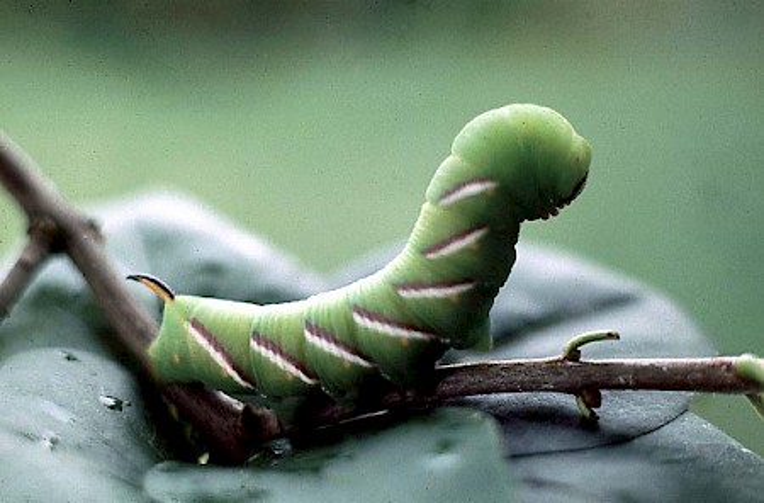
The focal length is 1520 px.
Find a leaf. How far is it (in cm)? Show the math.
Location: (549, 325)
Opposite edges: (352, 264), (688, 393)
Apparent size = √((688 - 352)² + (393 - 264)²) = 360 px
True size ≈ 5.0 cm
Depth = focal length × true size / apparent size = 1520 × 5.0 / 360 = 21.1 cm
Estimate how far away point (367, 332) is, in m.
0.181
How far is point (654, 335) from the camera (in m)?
0.199
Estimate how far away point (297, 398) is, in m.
0.184
